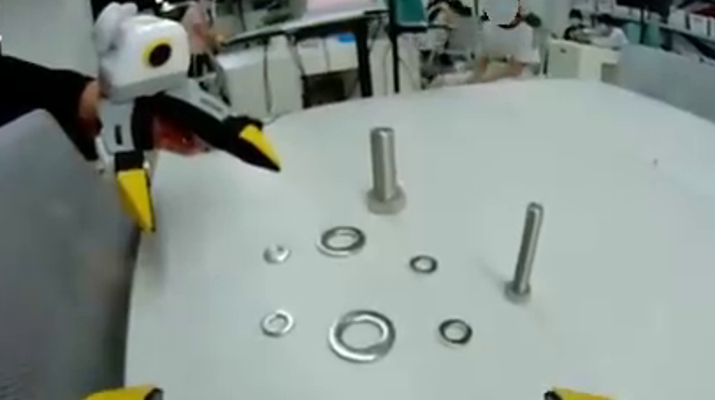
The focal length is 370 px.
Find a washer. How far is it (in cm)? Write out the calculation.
Position in the image: (373, 351)
Edge pixels: (329, 335), (394, 335)
Size in the image = 394 - 329 = 65 px
Actual size ≈ 3.6 cm
Depth = focal length · actual size / size in the image = 370 · 3.6 / 65 = 20.5 cm
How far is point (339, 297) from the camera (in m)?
0.227
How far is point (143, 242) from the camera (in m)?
0.311
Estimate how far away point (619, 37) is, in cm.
289.8
